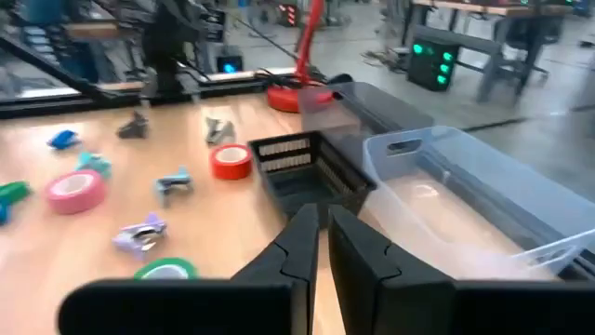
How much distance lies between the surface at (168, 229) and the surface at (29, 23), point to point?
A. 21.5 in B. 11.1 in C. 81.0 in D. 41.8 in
C

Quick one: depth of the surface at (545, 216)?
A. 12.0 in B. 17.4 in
A

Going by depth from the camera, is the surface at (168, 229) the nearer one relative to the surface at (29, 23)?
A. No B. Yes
B

